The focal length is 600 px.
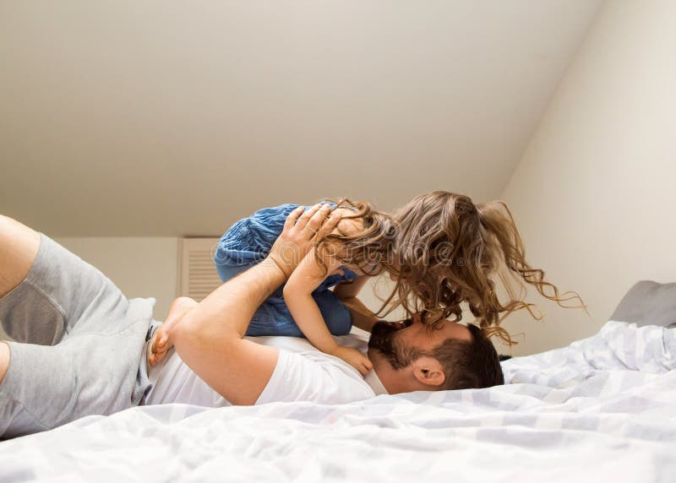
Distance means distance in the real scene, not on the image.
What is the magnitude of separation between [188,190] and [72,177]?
61 centimetres

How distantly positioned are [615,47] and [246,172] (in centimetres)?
192

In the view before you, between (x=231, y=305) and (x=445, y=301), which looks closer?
(x=231, y=305)

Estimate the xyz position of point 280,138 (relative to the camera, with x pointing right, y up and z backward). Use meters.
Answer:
(-0.31, 0.55, -3.16)

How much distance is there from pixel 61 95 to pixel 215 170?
841 mm

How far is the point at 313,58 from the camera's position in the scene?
2789 mm

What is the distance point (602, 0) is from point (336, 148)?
1.43m

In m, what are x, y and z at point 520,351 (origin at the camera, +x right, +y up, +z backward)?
(1.04, -0.63, -3.40)

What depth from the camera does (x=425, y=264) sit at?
1276 millimetres

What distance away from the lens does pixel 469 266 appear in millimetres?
1325

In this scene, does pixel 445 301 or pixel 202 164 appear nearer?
pixel 445 301

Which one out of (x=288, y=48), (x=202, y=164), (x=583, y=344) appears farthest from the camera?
(x=202, y=164)

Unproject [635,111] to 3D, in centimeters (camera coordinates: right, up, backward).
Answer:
(113, 50, -228)

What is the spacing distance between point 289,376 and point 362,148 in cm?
221

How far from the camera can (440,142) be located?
10.5ft

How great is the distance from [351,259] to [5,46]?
2.14 m

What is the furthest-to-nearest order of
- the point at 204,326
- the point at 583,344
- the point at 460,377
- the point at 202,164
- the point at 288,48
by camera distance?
the point at 202,164 → the point at 288,48 → the point at 583,344 → the point at 460,377 → the point at 204,326

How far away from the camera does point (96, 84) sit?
9.23 feet

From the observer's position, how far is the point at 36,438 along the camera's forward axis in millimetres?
892

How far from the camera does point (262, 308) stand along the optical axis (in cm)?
146

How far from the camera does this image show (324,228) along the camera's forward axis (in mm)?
1374

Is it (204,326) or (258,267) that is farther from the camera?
(258,267)

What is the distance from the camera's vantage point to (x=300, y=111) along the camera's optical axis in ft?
9.94
